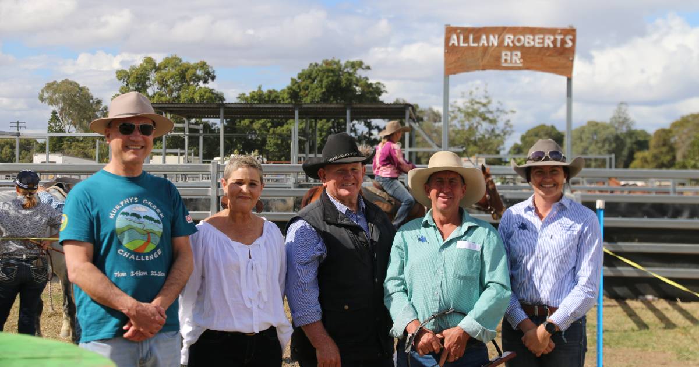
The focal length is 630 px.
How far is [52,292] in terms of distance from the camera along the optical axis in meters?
9.10

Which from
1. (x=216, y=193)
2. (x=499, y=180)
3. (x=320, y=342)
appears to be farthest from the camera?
(x=499, y=180)

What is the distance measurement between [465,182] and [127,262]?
6.39 feet

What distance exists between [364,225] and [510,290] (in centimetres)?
88

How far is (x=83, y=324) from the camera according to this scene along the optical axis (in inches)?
112

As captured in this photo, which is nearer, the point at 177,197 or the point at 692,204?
the point at 177,197

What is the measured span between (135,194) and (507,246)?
6.87 ft

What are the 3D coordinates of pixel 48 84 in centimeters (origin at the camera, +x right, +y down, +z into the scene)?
(-946, -310, 1983)

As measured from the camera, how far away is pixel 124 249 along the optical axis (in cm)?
280

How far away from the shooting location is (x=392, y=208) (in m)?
8.70

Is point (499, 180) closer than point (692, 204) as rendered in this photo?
No

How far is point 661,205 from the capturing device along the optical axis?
924cm

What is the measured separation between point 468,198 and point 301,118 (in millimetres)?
15360

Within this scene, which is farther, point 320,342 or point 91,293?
point 320,342

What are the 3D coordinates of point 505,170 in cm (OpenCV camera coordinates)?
(228, -19, 922)

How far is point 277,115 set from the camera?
18.5 metres

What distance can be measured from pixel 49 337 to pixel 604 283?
710 cm

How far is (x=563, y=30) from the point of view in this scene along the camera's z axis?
10.0m

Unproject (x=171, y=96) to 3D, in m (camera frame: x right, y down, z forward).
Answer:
(-8.28, -4.02, 29.39)

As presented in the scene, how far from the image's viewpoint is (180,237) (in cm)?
305

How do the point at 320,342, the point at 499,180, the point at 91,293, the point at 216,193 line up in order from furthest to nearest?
the point at 499,180 > the point at 216,193 > the point at 320,342 > the point at 91,293

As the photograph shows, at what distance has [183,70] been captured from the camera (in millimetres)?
29969

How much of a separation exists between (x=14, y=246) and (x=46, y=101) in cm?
1506
